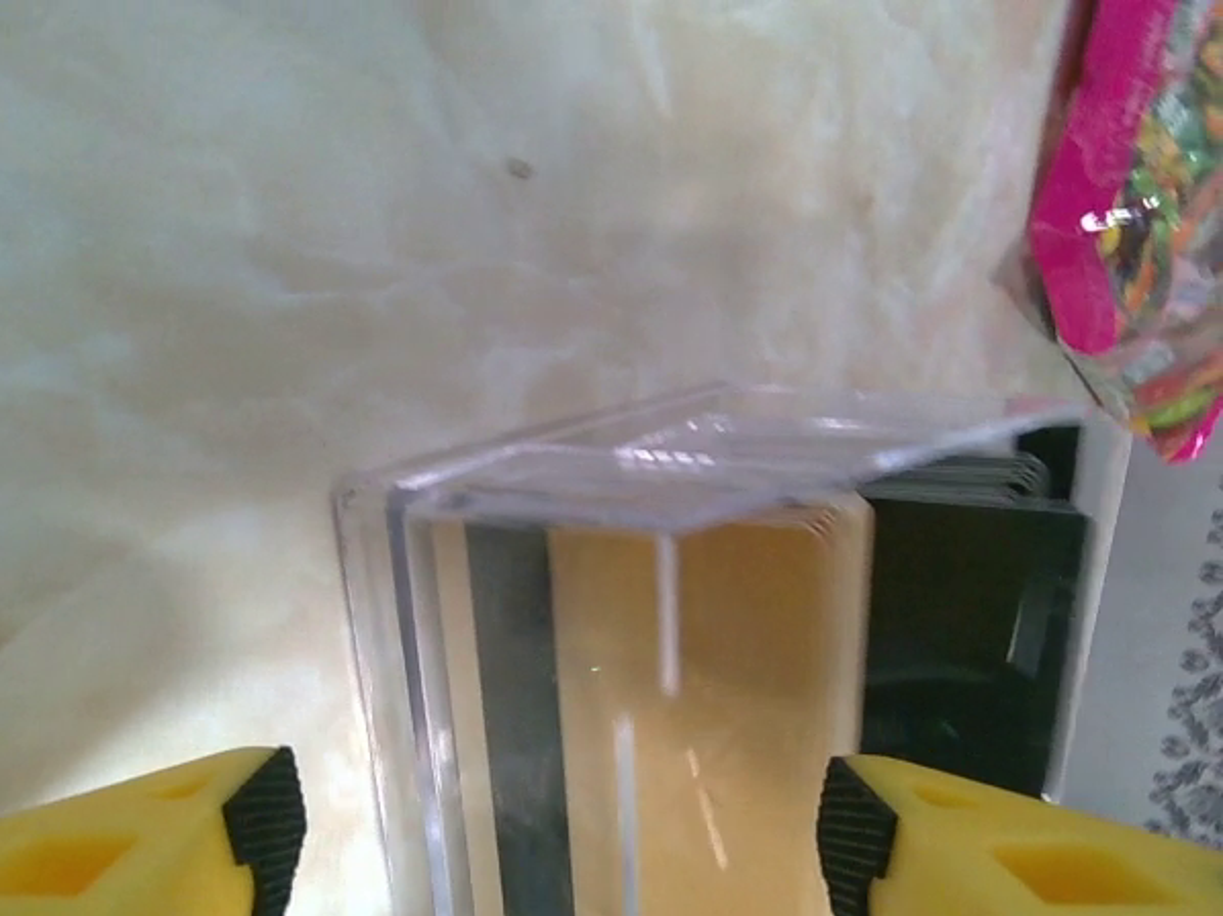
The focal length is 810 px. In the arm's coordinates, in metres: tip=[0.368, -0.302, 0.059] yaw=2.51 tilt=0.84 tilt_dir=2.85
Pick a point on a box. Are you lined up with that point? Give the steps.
Box: pixel (610, 696)
Where the gripper would land, going straight down: (355, 679)
Offset right in the picture ≈ 0.021 m
Offset up in the picture ≈ 0.002 m
Picture right, in the arm's axes = (cos(yaw), sin(yaw)) = (cos(2.51), sin(2.51)) = (-0.807, 0.590)
Picture up, in the arm's axes = (-sin(yaw), cos(yaw)) = (-0.590, -0.807)
Move = offset right × picture right + offset up × picture up = 0.021 × (-0.807, 0.590) + 0.002 × (-0.590, -0.807) = (-0.018, 0.011) m
Goal = tip + move = (0.368, -0.302) + (-0.018, 0.011) = (0.350, -0.291) m
Distance to move = √((-0.018)² + 0.011²) = 0.021 m
Lined up (within 0.02 m)? 0.021 ≥ 0.02, so no
